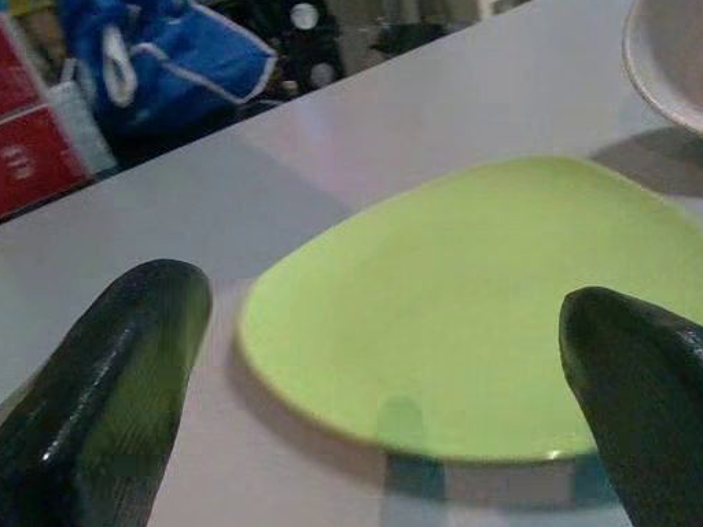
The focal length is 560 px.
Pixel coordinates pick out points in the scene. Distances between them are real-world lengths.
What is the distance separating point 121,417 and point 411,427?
15.8 cm

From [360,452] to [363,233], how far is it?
16.4 cm

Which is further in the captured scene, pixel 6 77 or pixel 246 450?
pixel 6 77

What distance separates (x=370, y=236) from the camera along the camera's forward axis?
0.347 m

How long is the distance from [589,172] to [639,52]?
0.303 ft

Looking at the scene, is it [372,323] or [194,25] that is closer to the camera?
[372,323]

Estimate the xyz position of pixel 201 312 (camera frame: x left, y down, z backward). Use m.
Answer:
(0.027, 0.009, -0.098)

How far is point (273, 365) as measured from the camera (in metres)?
0.253

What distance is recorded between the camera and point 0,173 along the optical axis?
2.132 feet

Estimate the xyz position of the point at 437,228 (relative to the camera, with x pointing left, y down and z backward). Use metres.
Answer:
(-0.051, -0.021, -0.336)

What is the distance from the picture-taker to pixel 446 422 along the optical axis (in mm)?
210

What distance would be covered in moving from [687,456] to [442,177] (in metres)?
0.319

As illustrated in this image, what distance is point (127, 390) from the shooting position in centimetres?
6.7

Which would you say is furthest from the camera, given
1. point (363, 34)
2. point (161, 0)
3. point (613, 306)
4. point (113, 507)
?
point (363, 34)

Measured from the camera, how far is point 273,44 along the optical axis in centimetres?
99.4

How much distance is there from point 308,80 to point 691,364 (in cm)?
103.1

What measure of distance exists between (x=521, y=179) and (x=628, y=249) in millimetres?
97

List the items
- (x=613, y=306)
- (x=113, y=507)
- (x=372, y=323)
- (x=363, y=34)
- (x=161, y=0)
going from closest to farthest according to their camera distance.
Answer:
(x=113, y=507)
(x=613, y=306)
(x=372, y=323)
(x=161, y=0)
(x=363, y=34)

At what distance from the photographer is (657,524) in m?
0.075

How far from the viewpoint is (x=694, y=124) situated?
0.315m

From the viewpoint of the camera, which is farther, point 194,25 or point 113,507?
point 194,25

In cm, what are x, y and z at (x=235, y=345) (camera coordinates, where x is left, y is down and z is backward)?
(6.1, 4.3, -29.3)

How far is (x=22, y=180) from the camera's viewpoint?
2.176 ft
